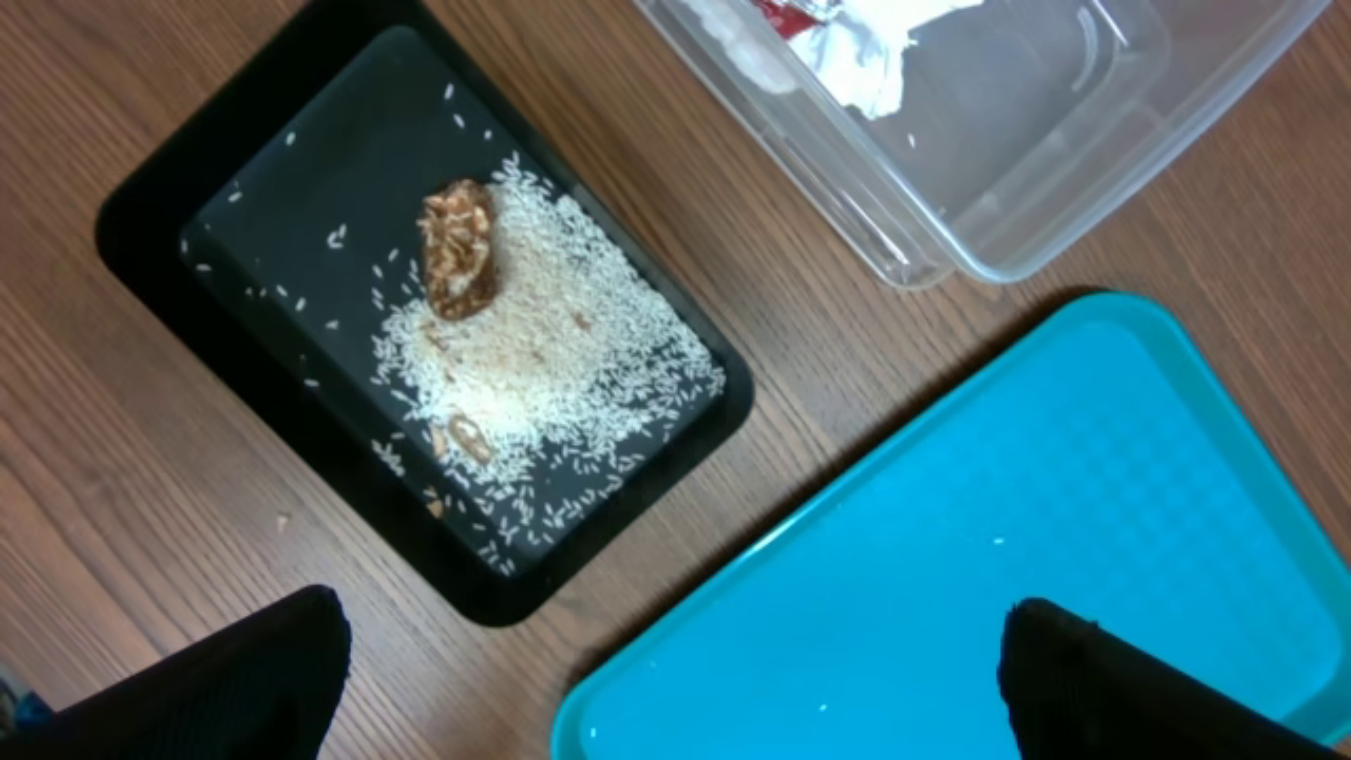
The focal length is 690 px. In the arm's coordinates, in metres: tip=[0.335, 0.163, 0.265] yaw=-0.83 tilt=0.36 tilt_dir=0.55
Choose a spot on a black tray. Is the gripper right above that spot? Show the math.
Black tray: at (326, 138)
Going straight down, the gripper lands at: (643, 394)
Offset right in the image ≈ -0.159 m
Offset up in the image ≈ 0.129 m
Image right, in the arm's axes = (cos(yaw), sin(yaw)) = (cos(-0.83), sin(-0.83)) = (0.675, -0.738)
Image up, in the arm's axes = (-sin(yaw), cos(yaw)) = (0.738, 0.675)
Move = offset right × image right + offset up × image up = -0.159 × (0.675, -0.738) + 0.129 × (0.738, 0.675) = (-0.012, 0.204) m
Goal = tip + move = (0.335, 0.163) + (-0.012, 0.204) = (0.323, 0.367) m
Distance to move = √((-0.012)² + 0.204²) = 0.204 m
Lined up (within 0.02 m)? 0.204 ≥ 0.02, so no
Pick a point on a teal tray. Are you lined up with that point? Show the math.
Teal tray: at (1081, 486)
Going straight down, the gripper lands at: (643, 394)
Offset right in the image ≈ 0.244 m
Offset up in the image ≈ -0.051 m
Image right, in the arm's axes = (cos(yaw), sin(yaw)) = (cos(-0.83), sin(-0.83)) = (0.675, -0.738)
Image up, in the arm's axes = (-sin(yaw), cos(yaw)) = (0.738, 0.675)
Move = offset right × image right + offset up × image up = 0.244 × (0.675, -0.738) + (-0.051) × (0.738, 0.675) = (0.127, -0.214) m
Goal = tip + move = (0.335, 0.163) + (0.127, -0.214) = (0.462, -0.051) m
Distance to move = √(0.127² + (-0.214)²) = 0.249 m
Lined up (within 0.02 m)? 0.249 ≥ 0.02, so no
